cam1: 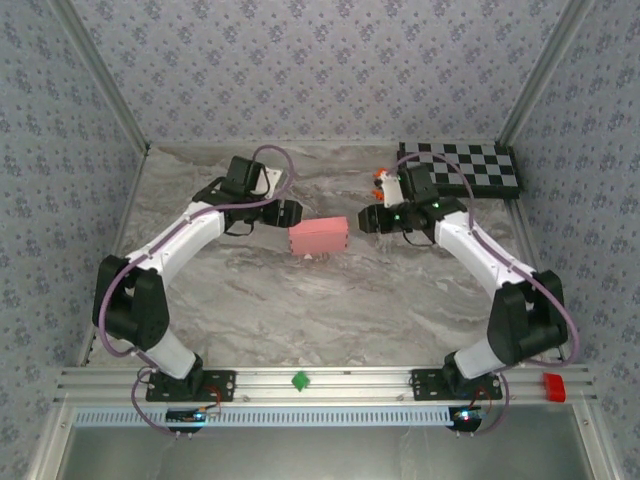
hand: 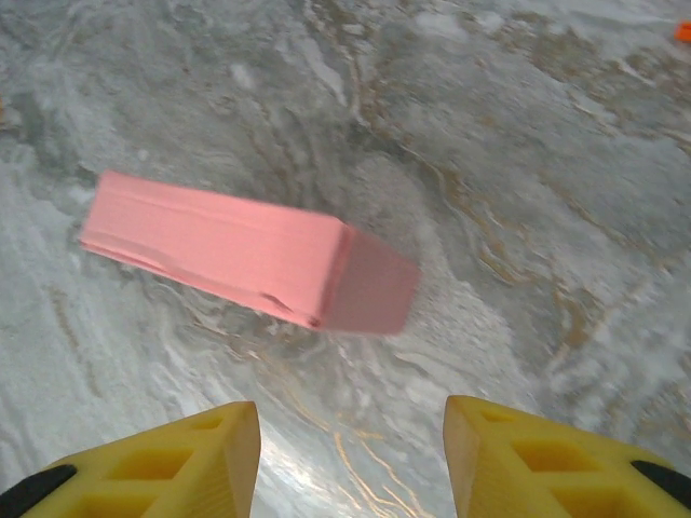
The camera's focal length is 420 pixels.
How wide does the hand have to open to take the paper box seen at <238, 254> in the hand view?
Around 4.2 centimetres.

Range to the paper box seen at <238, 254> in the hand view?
Around 17.5 centimetres.

